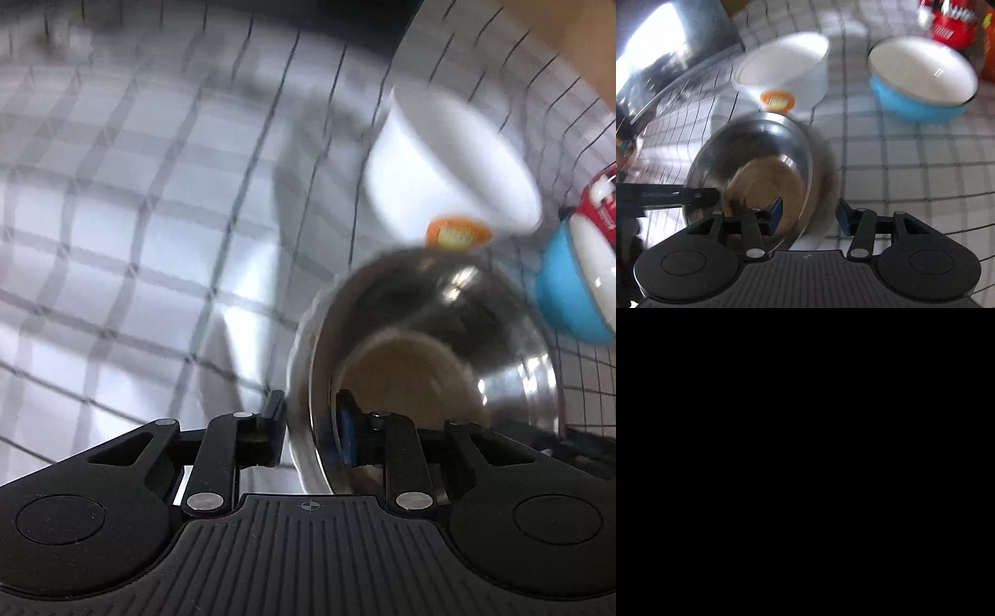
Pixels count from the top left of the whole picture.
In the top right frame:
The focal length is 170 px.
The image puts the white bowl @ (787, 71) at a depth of 28 cm.
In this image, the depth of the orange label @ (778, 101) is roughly 22 cm.
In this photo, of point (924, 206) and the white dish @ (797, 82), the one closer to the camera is point (924, 206).
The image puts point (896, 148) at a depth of 19 cm.
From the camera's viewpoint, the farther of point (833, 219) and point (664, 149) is point (664, 149).
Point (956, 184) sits 15 cm from the camera.
